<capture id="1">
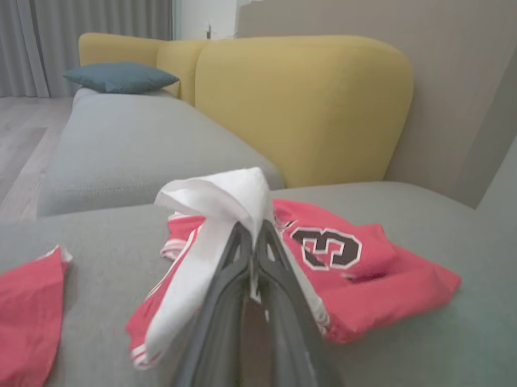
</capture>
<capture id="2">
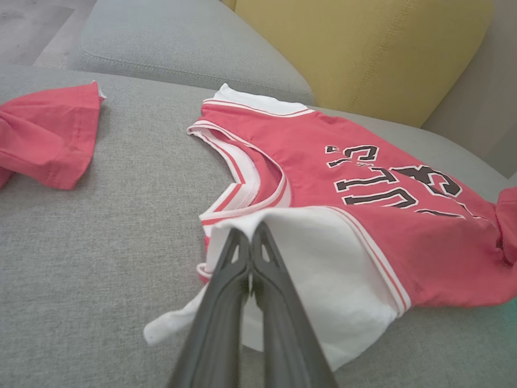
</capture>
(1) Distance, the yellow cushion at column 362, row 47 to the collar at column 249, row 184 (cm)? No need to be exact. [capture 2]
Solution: 57 cm
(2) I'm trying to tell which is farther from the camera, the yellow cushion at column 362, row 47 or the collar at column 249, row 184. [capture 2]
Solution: the yellow cushion
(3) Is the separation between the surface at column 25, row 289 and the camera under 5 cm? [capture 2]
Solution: no
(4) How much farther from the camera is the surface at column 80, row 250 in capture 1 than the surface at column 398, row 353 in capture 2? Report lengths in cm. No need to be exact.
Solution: 11 cm
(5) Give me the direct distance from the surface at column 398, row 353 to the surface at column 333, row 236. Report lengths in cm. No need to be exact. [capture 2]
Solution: 11 cm
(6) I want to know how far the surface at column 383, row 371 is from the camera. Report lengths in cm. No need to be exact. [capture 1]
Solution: 20 cm
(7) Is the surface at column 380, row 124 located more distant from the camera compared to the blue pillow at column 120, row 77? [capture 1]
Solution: no
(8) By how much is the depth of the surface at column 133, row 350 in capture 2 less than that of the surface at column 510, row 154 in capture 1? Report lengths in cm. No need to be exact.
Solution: 65 cm
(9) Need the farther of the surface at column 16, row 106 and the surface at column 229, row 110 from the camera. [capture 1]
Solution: the surface at column 16, row 106
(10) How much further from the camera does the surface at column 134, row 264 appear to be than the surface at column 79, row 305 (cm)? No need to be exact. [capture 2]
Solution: 2 cm
